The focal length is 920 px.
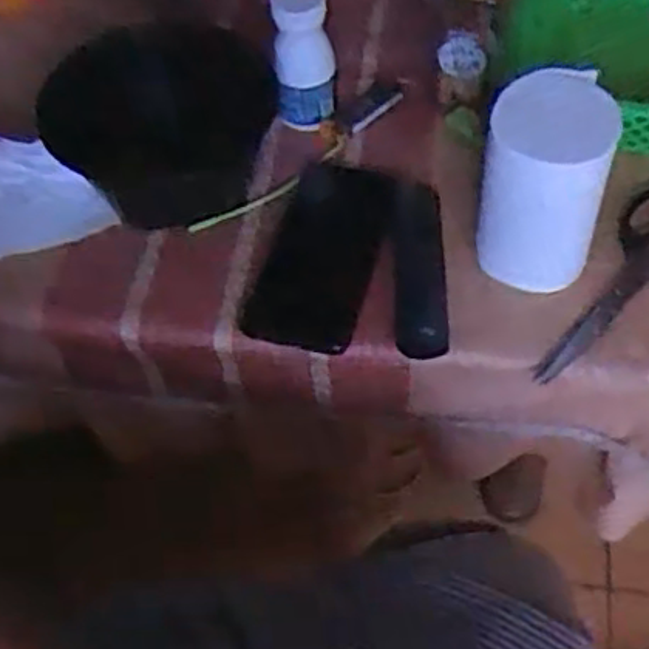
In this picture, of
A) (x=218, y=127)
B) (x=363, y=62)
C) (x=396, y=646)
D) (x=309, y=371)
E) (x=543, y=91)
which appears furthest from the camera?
(x=363, y=62)

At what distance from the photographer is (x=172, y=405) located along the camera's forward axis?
72.2cm

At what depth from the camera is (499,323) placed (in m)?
0.62

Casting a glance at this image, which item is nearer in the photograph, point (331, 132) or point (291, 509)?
point (331, 132)

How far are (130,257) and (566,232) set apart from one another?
30.0cm

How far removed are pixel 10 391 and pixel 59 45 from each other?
10.90 inches

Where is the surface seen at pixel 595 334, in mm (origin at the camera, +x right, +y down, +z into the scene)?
(182, 7, 609)

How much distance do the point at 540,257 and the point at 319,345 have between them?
157mm

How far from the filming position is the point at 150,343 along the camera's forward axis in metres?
0.65

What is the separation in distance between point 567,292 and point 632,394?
8.5cm

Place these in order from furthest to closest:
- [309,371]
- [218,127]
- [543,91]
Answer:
[218,127] > [309,371] > [543,91]

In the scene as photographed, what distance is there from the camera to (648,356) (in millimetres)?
598

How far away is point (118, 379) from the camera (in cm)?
70.2

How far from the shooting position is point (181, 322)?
0.63m

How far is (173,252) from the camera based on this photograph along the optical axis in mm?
668

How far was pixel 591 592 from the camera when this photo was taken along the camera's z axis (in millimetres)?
939

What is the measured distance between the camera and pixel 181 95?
73.1cm

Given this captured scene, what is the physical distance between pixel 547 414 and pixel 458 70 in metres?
0.28

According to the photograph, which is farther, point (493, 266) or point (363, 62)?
point (363, 62)

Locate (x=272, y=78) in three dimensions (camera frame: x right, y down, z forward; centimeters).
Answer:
(-3.9, -18.9, 71.4)

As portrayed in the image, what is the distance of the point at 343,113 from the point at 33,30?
0.27 metres

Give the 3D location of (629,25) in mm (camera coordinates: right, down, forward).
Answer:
(276, -270, 821)

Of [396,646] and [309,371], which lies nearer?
[396,646]
